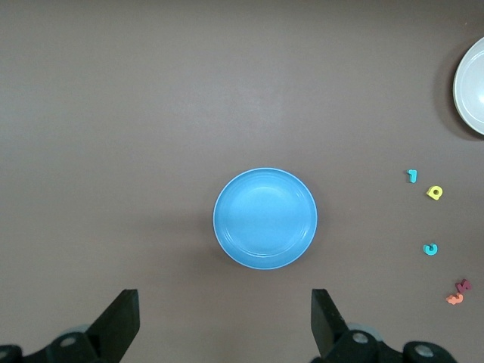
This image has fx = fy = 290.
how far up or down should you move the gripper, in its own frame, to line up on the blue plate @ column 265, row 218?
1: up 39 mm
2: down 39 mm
2
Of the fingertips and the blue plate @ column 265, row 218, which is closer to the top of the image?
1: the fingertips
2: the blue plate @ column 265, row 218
2
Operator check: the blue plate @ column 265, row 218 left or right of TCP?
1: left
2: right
2
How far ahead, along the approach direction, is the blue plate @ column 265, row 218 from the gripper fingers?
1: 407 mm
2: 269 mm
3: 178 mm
1
